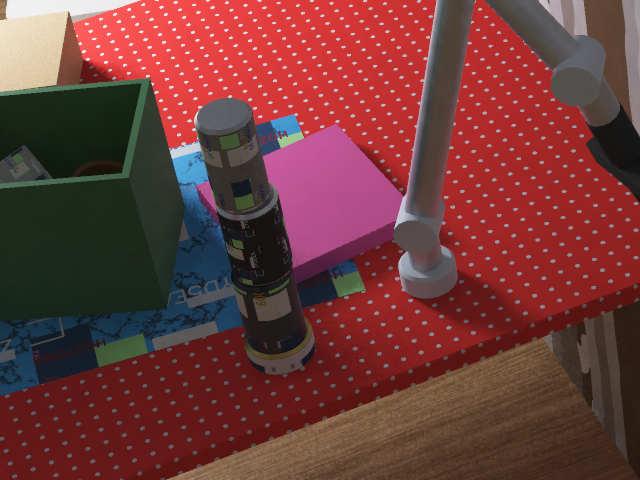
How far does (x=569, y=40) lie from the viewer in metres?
2.228

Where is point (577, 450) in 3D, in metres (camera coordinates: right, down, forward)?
(0.408, 0.334, 3.242)

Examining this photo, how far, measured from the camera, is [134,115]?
2649mm

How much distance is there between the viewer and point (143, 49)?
3.061m

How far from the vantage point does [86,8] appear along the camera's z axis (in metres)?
3.588

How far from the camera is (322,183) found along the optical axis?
8.887 feet

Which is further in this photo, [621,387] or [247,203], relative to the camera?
[621,387]

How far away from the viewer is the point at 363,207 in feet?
8.720

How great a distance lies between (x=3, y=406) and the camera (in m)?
2.527

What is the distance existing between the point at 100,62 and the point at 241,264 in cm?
77.5

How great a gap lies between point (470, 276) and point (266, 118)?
46.6 centimetres

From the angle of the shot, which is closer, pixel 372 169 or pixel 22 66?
pixel 372 169

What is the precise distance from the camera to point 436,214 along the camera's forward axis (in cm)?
248.4

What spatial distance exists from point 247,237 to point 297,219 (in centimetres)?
32.4

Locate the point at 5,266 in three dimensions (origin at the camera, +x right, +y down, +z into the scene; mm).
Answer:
(-397, 33, 2581)

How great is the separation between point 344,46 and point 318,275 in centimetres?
49.5

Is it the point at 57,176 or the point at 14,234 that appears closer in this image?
the point at 14,234

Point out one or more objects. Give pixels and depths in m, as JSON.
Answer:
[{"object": "can", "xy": [257, 242], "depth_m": 2.349}]
